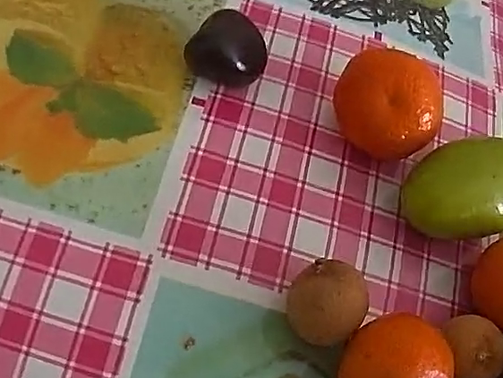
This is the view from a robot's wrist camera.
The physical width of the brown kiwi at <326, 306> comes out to 2.6 cm.
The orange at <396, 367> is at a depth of 14.8 cm.
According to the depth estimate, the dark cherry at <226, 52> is 18.6 cm from the camera.
